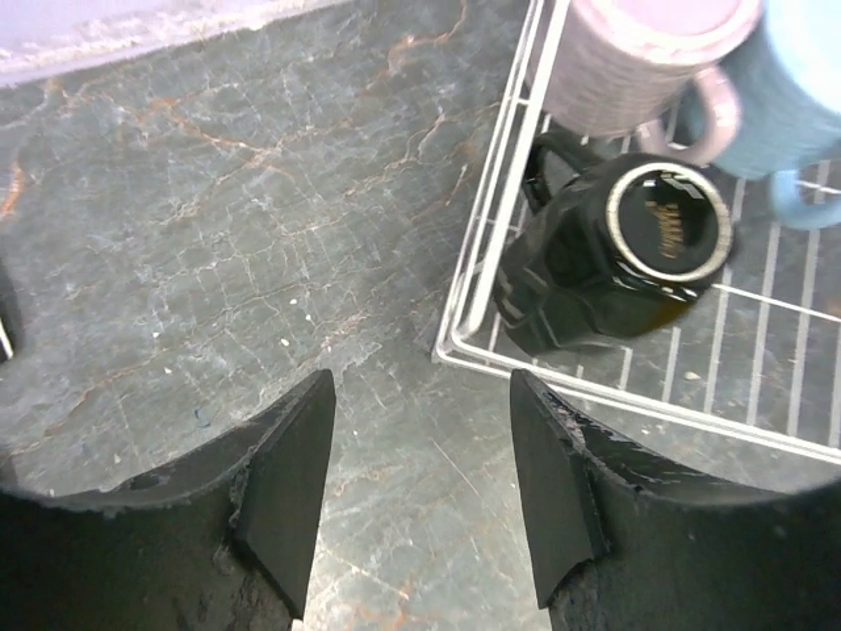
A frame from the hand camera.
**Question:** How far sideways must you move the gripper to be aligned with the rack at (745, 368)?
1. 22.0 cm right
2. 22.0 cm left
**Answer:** 1

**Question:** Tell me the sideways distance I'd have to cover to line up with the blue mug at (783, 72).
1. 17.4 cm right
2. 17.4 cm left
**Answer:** 1

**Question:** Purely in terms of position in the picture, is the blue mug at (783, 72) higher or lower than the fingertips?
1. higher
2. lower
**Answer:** 1

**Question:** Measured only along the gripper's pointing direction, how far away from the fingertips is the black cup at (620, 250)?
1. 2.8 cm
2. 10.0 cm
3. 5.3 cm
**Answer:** 3

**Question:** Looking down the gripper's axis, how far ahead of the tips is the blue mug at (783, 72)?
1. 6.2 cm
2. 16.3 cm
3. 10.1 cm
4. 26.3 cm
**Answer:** 2

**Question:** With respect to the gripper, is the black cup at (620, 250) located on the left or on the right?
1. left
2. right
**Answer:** 2

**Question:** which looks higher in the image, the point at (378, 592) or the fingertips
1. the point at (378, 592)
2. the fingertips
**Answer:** 2

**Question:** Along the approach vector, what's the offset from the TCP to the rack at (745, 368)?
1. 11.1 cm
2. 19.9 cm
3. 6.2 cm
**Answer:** 1

